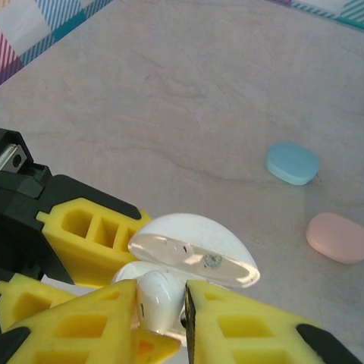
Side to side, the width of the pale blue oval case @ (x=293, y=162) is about 5.8 cm.
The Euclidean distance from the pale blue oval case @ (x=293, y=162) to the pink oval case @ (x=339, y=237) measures 9.5 cm.
